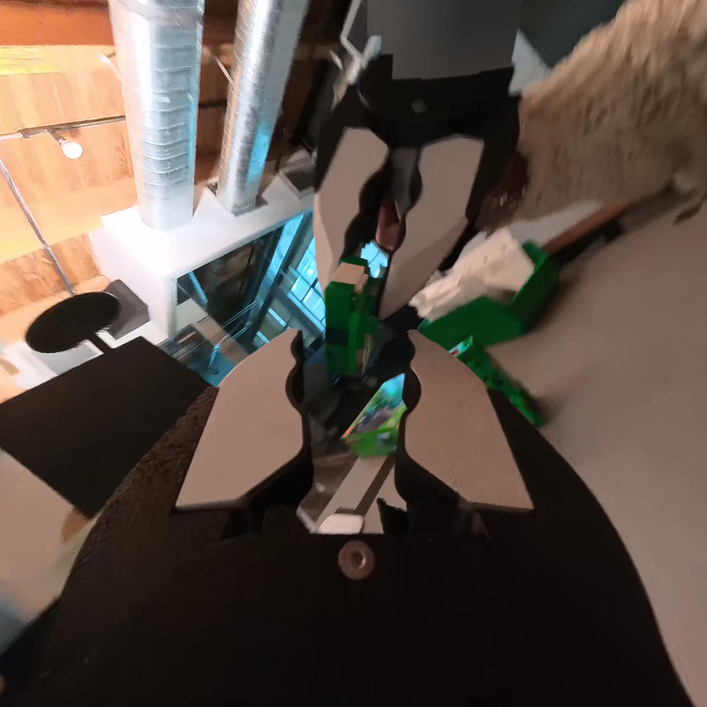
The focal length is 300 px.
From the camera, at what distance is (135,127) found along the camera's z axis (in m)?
2.042

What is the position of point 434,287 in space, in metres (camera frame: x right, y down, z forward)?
(0.193, -0.156, 0.703)

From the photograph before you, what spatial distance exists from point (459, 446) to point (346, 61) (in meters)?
4.238

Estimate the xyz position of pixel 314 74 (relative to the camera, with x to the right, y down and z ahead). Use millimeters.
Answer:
(-445, -3160, 3365)

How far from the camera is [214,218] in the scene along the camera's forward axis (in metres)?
3.173

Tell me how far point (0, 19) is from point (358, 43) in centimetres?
255.6

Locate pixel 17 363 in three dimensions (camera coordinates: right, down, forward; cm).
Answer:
(-338.4, 10.6, 299.1)

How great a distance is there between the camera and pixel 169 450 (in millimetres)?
72

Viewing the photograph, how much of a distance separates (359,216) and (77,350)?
14.240 feet

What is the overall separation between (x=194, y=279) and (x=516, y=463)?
14.704 feet

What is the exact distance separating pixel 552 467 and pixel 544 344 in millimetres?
579

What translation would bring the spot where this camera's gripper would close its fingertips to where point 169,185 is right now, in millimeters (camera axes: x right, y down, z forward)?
(-1536, -1395, 2333)

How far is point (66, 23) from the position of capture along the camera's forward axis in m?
1.721

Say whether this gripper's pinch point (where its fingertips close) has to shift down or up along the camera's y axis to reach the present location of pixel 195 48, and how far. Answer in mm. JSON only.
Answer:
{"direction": "up", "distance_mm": 1852}

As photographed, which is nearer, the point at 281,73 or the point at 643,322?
the point at 643,322

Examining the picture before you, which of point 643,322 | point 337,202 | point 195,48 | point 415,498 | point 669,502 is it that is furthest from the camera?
point 195,48

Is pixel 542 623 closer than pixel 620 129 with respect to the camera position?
Yes

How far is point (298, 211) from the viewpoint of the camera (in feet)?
12.531

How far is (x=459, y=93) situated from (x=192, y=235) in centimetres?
346.9

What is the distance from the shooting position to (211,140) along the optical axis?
3275 millimetres

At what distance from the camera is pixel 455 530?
0.218ft

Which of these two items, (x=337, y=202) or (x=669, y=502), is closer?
(x=337, y=202)

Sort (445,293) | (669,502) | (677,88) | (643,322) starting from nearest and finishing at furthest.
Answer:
(677,88)
(669,502)
(643,322)
(445,293)

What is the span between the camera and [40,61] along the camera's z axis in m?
1.644

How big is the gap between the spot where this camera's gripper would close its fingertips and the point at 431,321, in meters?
0.703

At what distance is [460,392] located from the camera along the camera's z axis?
9.1 cm

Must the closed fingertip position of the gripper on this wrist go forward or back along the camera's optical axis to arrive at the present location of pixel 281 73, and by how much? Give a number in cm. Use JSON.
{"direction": "forward", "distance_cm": 218.3}
